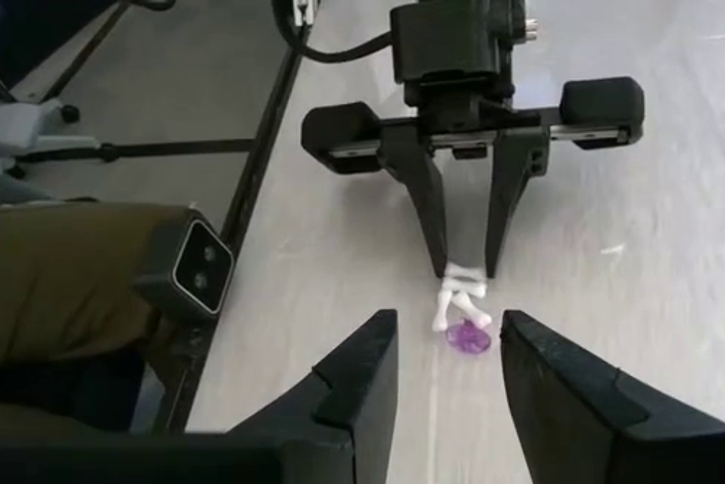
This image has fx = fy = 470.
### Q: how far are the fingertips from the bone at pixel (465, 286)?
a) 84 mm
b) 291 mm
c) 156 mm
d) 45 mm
c

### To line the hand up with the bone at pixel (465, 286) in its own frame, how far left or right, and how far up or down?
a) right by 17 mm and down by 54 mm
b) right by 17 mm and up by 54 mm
a

